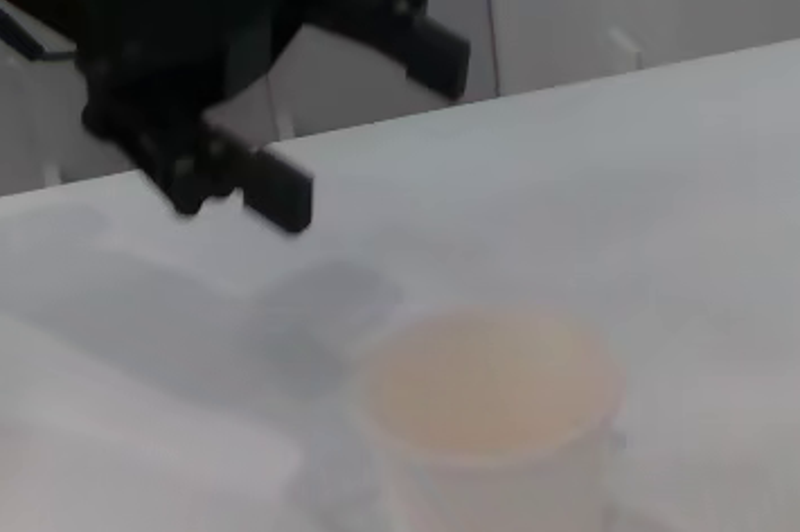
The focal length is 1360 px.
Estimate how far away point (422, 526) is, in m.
0.361
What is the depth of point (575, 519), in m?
0.365
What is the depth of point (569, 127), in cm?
71.2
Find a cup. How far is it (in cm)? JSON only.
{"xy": [490, 474], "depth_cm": 34.4}
